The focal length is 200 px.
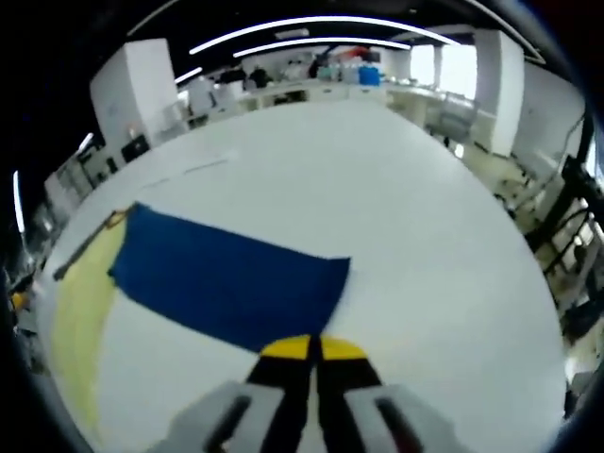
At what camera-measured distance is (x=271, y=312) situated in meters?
0.142

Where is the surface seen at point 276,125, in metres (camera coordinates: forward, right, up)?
(0.493, -0.099, 0.343)

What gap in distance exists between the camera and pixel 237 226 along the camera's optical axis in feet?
0.706

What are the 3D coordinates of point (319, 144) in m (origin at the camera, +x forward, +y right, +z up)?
(0.346, 0.017, 0.189)

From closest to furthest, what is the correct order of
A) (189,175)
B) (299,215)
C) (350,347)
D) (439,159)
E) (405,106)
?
(350,347), (299,215), (439,159), (189,175), (405,106)

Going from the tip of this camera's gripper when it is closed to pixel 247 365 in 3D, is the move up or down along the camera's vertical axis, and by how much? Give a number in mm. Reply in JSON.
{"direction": "down", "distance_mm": 32}

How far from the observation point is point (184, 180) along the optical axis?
337mm

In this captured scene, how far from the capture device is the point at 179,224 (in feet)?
0.759

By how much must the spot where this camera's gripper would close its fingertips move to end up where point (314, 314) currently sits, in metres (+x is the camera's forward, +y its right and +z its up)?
(0.010, -0.008, 0.004)

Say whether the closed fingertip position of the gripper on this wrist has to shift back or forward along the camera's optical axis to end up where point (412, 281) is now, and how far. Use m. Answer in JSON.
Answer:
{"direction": "forward", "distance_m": 0.020}

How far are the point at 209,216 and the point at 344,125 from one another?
0.382 m

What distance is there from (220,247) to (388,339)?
0.178m

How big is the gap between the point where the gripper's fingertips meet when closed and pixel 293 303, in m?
0.032

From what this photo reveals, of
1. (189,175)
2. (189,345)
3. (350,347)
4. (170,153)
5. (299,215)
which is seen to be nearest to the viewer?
(350,347)

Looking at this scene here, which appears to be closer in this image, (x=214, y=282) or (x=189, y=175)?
(x=214, y=282)

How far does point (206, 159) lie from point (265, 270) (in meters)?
0.373

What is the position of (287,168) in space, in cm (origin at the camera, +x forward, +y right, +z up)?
(29.2, -3.6, 11.8)

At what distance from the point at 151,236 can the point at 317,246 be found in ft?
0.796

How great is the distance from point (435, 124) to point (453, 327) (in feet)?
8.538

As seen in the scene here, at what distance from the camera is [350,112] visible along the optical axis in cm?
52.2

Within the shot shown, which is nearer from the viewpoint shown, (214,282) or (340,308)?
(340,308)

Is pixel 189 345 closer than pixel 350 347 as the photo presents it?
No

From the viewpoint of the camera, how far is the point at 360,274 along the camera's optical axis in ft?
0.523

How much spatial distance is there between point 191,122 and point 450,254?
378.2 cm

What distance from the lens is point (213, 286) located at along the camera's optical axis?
16.2 cm

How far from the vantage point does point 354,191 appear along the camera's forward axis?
23.5cm

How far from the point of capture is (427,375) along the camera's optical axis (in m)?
0.098
